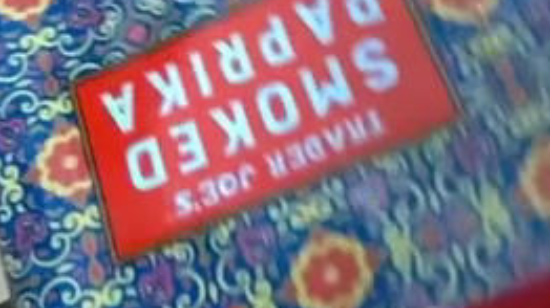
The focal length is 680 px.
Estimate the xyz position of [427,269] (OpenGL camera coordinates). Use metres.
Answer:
(0.014, -0.010, -0.059)

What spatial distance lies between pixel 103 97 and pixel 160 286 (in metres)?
0.020

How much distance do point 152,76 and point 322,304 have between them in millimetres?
29

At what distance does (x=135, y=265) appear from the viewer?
67 mm

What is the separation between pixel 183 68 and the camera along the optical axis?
2.73 inches

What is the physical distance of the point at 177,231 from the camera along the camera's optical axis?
0.066 metres

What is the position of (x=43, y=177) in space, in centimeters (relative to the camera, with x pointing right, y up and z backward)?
(-2.4, -0.2, -7.2)

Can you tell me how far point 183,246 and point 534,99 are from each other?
0.116ft

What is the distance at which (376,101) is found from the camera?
64mm

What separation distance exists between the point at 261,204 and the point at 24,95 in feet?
0.096

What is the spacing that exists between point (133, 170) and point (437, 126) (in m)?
0.030

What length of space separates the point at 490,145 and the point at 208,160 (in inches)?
1.05

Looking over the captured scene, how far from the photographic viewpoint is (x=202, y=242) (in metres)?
0.066

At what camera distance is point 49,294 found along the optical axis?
6.9 cm

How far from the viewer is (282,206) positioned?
0.210 feet

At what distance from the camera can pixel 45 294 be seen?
0.227ft

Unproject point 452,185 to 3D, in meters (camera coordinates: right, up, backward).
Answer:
(0.016, -0.003, -0.060)

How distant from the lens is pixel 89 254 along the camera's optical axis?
6.9cm
